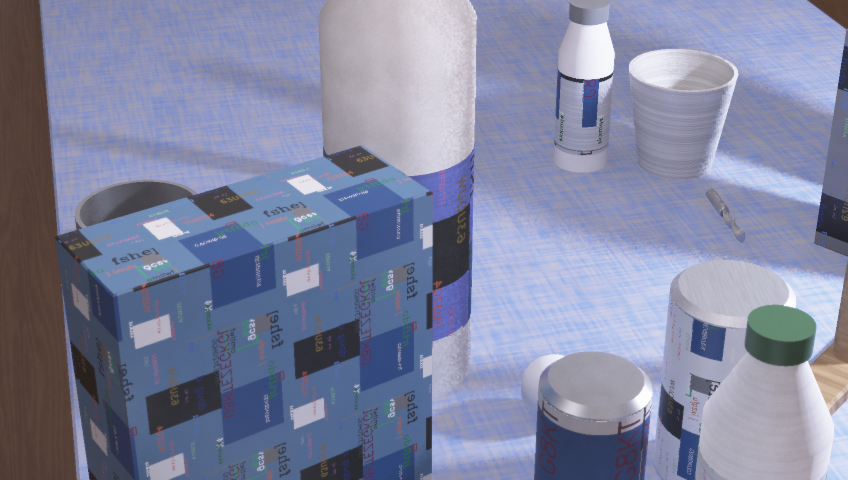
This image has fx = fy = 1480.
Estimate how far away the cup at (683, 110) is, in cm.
121.8
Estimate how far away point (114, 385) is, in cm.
64.7
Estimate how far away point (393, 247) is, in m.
0.69
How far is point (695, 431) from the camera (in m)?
0.80
